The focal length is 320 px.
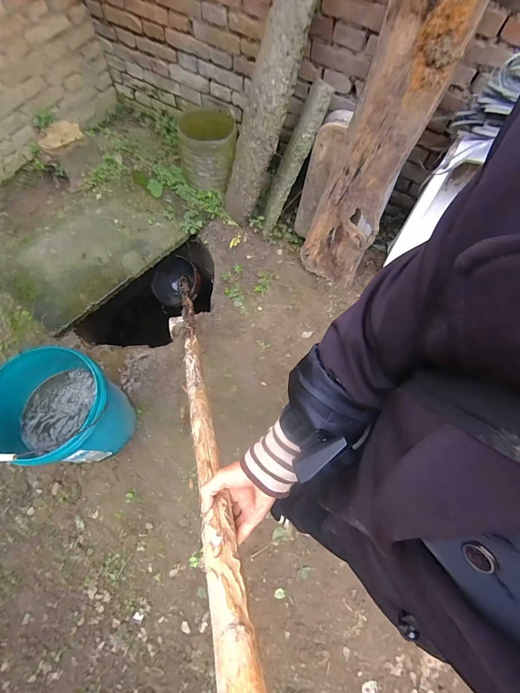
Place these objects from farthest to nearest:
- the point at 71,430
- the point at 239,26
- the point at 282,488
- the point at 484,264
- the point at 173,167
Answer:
the point at 173,167 > the point at 239,26 > the point at 71,430 > the point at 282,488 > the point at 484,264

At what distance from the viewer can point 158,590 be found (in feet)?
3.063

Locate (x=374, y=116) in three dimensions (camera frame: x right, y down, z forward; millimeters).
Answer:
(345, -695, 955)

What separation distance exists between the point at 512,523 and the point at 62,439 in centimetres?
105.5

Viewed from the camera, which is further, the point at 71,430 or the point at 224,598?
the point at 71,430

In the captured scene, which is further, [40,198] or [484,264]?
[40,198]

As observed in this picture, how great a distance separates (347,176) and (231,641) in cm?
122.8

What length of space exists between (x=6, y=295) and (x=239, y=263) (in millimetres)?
921

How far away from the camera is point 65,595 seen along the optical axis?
0.919 meters

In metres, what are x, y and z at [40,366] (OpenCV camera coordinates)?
(-0.637, 0.059, 0.926)

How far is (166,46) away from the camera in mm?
1236

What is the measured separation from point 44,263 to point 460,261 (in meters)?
1.535

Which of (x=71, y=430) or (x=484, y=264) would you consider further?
(x=71, y=430)

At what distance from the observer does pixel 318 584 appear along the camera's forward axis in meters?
0.938

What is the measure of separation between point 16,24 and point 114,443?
1.478m

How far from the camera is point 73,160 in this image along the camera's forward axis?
4.361ft

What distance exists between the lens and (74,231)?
1.353 m

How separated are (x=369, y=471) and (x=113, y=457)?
1032 mm

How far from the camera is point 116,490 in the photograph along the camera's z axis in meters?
1.054

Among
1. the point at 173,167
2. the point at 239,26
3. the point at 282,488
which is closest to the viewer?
the point at 282,488

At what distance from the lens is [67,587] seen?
0.929m

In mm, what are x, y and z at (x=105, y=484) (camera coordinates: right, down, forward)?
(-510, 457, 1059)

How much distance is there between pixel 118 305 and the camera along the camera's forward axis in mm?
1929
